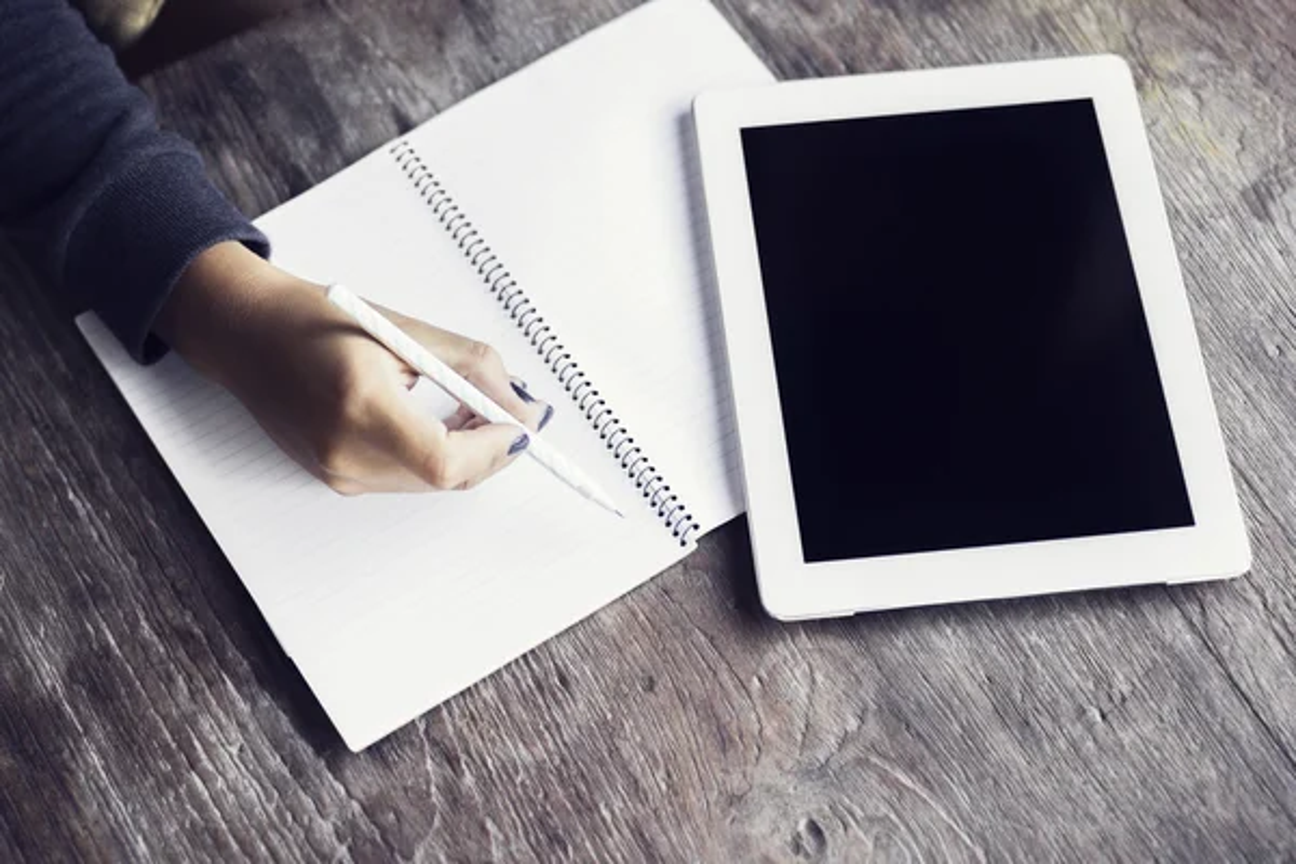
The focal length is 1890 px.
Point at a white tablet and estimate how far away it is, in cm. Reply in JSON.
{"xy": [960, 342], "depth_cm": 75.9}
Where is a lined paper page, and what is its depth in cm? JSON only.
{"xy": [392, 551], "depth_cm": 75.8}
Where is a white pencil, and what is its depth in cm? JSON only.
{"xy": [463, 389], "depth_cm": 73.3}
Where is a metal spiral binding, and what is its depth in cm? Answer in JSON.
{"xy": [547, 344], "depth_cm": 78.5}
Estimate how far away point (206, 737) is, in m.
0.741
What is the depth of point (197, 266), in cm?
78.1
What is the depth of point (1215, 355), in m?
0.784
